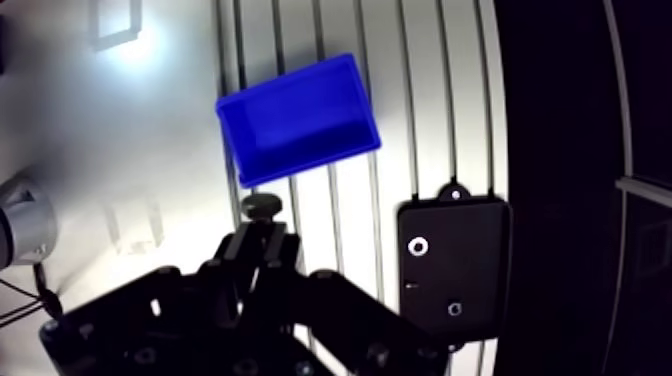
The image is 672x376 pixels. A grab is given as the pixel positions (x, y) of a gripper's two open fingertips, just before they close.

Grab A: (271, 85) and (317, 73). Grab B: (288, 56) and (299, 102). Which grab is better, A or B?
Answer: B

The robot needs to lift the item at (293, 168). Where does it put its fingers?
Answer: [[303, 148], [312, 175]]

